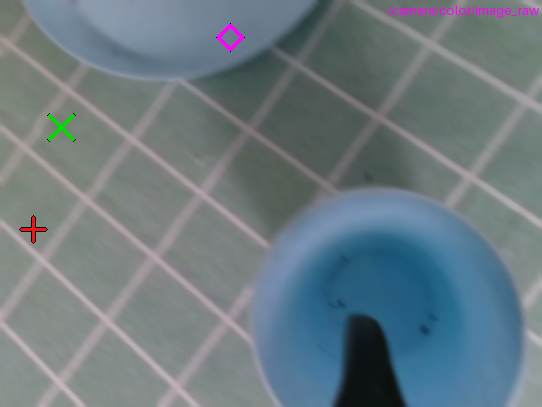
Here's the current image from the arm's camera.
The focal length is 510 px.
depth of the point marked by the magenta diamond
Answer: About 280 mm
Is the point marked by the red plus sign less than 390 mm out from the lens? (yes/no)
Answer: Yes
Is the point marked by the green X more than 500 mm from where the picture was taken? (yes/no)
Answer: No
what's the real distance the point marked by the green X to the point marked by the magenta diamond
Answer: About 109 mm
